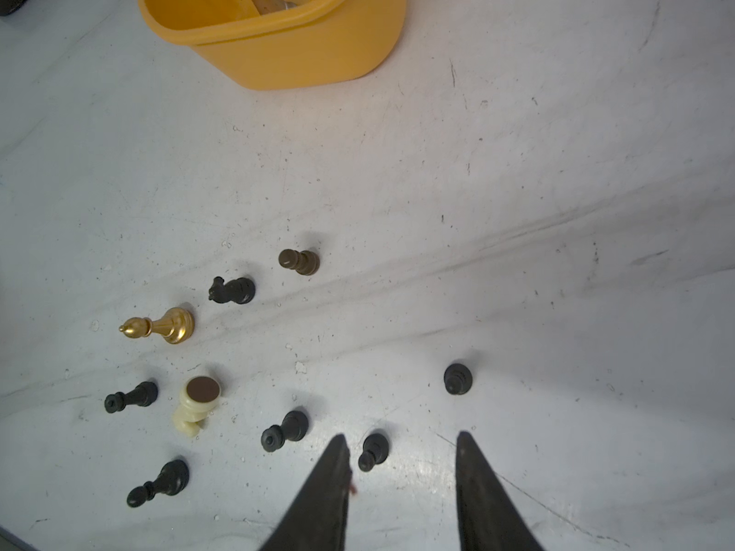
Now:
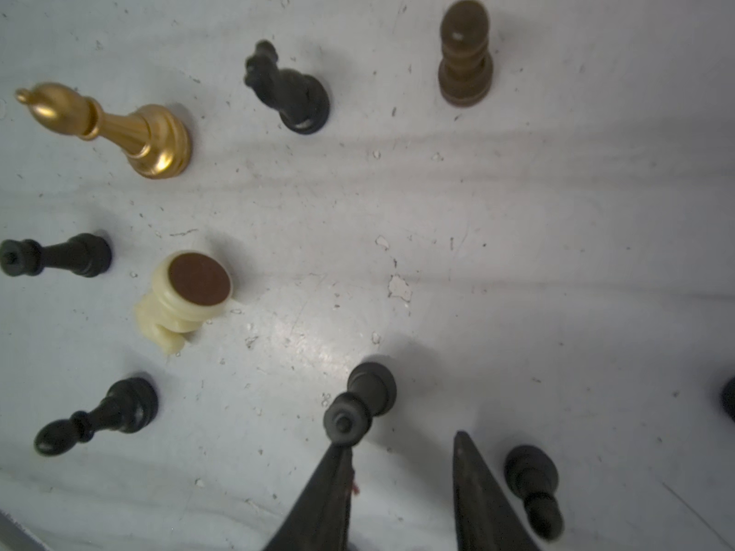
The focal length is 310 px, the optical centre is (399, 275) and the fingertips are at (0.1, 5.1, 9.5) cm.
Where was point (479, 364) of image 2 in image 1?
[343, 395]
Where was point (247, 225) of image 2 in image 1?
[225, 354]
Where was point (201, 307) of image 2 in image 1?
[205, 403]
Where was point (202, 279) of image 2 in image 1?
[204, 388]
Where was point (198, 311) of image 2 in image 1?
[204, 406]
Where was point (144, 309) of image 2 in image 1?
[176, 415]
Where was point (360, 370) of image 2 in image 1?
[287, 417]
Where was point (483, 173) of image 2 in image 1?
[325, 301]
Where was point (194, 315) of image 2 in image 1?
[202, 408]
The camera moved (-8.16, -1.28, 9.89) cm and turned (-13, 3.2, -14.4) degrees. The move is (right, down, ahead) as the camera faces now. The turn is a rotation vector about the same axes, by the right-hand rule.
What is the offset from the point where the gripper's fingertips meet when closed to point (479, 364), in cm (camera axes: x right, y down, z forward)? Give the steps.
Same point in image 1: (343, 395)
Lens distortion: small
With the camera's turn undone = (343, 395) rotated by (13, -3.2, 14.4) degrees = (310, 302)
Shift in x = 310 - 479 = -169 px
Pixels from centre = 310 - 399 = -89 px
Depth = (focal length * move right - pixels from centre * move ahead) / shift = (310 * (-8.16) - (-89) * 9.89) / (-169) = (-2529.6 - (-880.21)) / (-169) = -1649.39 / (-169) = 9.8 cm
Right of the camera ≈ 2.5 cm
Down from the camera ≈ 2.6 cm
From the fingertips = (right, down, depth) - fingertips = (2.5, 2.6, 9.8) - (0.1, 5.1, 9.5) = (2.4, -2.5, 0.3) cm
Between the fingers? no
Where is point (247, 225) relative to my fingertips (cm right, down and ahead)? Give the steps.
Same point in image 1: (225, 354)
Lens distortion: small
With the camera's turn undone = (225, 354) rotated by (13, -3.2, 14.4) degrees = (199, 236)
Shift in x = 199 - 247 = -48 px
Pixels from centre = 199 - 399 = -200 px
Depth = (focal length * move right - pixels from centre * move ahead) / shift = (310 * (-8.16) - (-200) * 9.89) / (-48) = (-2529.6 - (-1978)) / (-48) = -551.6 / (-48) = 11.5 cm
Right of the camera ≈ -5.7 cm
Down from the camera ≈ -1.7 cm
From the fingertips = (right, down, depth) - fingertips = (-5.7, -1.7, 11.5) - (0.1, 5.1, 9.5) = (-5.8, -6.8, 2.0) cm
Between the fingers? no
